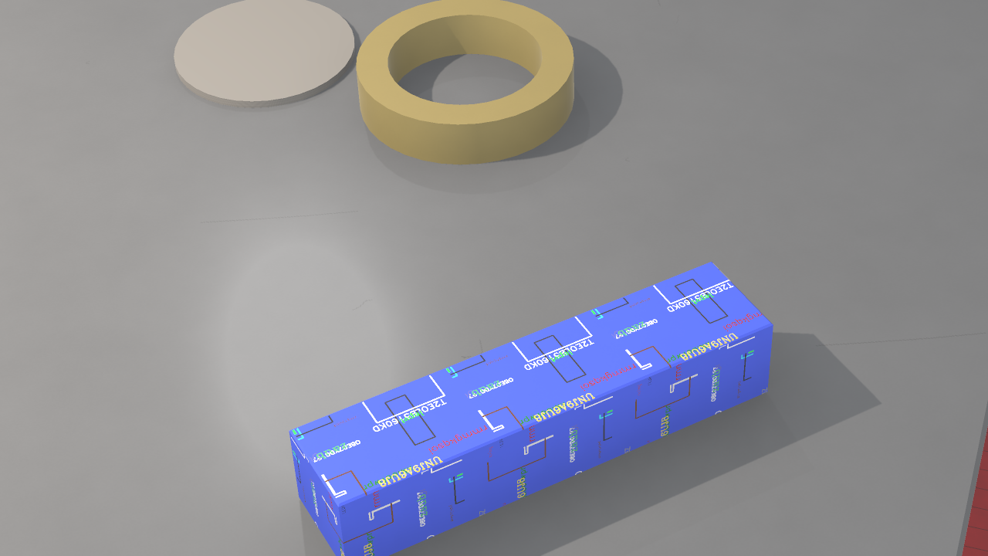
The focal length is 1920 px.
<question>At what distance from the camera does the box at (530, 413) appear (millimetres)?</question>
<answer>roughly 738 mm</answer>
<question>In the actual world, the coaster at (264, 52) is how far from the box at (530, 413) (millimetres)?</question>
<answer>roughly 327 mm</answer>
<question>What's the depth of the coaster at (264, 52) in this frame (millimetres)?</question>
<answer>roughly 985 mm</answer>
<question>Can you estimate how far the surface at (759, 27) is from the surface at (451, 239) (millimetres)?</question>
<answer>roughly 226 mm</answer>
<question>Please determine whether the surface at (634, 189) is closer to the camera than the surface at (511, 405). (Y/N)</question>
<answer>N</answer>
<question>What's the camera's distance to the surface at (451, 239) (millimetres)?</question>
<answer>roughly 877 mm</answer>
